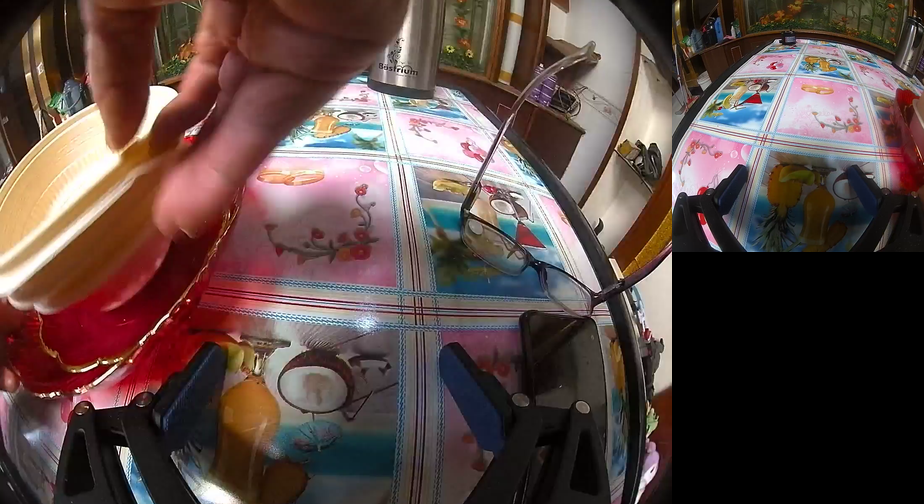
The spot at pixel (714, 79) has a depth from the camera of 121.0 cm.
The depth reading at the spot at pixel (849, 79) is 22.3 cm.
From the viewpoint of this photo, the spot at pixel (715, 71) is 111.6 cm away.
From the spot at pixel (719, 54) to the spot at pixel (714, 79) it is 40.3 cm.
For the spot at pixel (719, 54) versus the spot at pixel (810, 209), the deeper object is the spot at pixel (719, 54).
